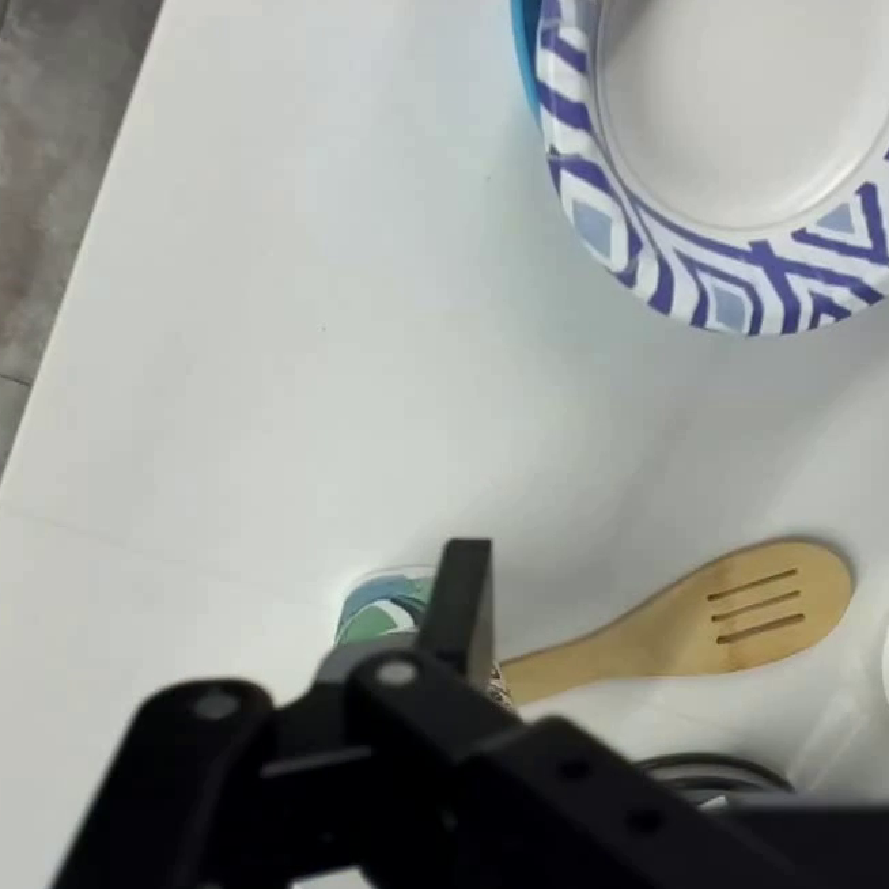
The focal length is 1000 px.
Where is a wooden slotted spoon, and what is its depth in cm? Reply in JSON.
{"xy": [763, 615], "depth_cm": 43.8}
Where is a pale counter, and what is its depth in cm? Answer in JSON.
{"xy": [239, 404], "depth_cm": 35.2}
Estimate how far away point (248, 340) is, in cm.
34.2
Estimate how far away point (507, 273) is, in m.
0.349
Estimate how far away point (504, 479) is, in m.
0.386
